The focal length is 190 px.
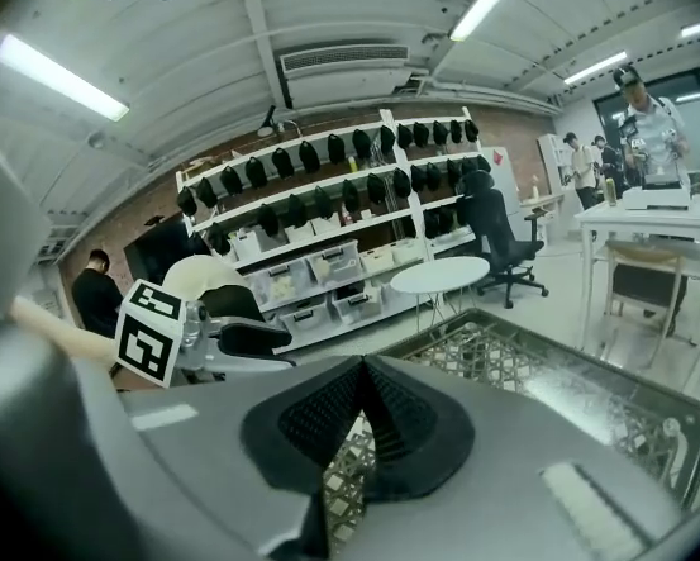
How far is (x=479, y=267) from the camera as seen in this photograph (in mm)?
746

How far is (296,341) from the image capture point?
1720 mm

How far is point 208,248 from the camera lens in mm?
1447

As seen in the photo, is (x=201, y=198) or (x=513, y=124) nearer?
(x=201, y=198)

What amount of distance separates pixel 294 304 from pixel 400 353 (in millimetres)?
1444

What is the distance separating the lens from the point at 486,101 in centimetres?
172.1

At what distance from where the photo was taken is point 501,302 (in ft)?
4.645

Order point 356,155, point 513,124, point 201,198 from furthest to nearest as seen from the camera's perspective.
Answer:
point 513,124 > point 356,155 > point 201,198

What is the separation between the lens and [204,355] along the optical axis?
0.164 m

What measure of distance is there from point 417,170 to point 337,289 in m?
1.331

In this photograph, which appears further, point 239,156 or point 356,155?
point 356,155

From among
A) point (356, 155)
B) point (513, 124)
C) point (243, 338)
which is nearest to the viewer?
point (243, 338)

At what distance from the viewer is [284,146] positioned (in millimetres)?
1326

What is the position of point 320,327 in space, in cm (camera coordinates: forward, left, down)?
(170.0, 26.2, 42.1)

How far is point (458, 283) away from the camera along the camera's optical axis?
0.681m

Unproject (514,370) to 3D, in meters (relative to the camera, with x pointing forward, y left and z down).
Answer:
(0.271, -0.303, 0.177)

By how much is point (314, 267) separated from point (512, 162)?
3339 millimetres

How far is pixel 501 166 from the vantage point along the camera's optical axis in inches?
60.96

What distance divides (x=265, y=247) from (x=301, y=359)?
3.503 feet

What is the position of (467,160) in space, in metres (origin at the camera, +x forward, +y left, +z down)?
(1.452, -1.145, -1.169)

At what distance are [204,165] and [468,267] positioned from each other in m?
2.184

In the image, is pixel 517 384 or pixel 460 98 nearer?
pixel 517 384

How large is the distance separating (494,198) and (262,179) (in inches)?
71.00
